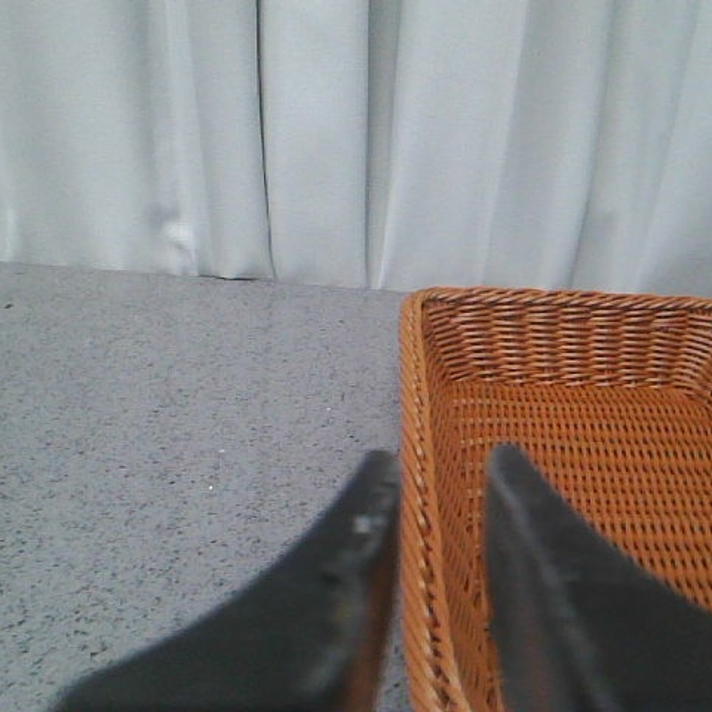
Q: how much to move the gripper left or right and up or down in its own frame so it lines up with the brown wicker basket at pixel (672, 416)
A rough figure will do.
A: 155 mm right, 147 mm down
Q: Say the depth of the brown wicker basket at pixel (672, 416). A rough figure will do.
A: 472 mm
